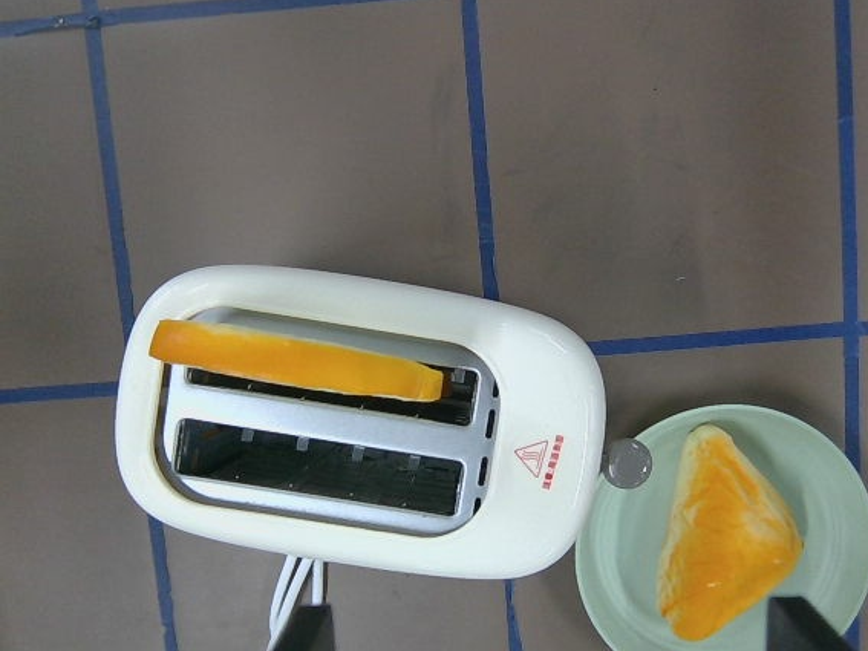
distance gripper fingertips→the toaster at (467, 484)? Reply in plain English.
Answer: 0.164 metres from the fingertips.
distance gripper fingertips→the green plate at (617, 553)? Reply in plain English.
Answer: 0.347 metres from the fingertips.
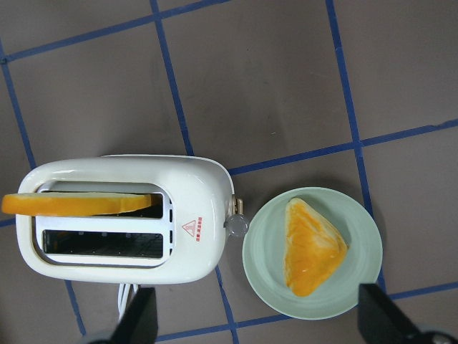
distance gripper fingertips→the bread slice at (315, 251)? Reply in plain English.
Answer: 0.310 metres from the fingertips.
distance gripper fingertips→the green plate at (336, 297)? Reply in plain English.
Answer: 0.391 metres from the fingertips.
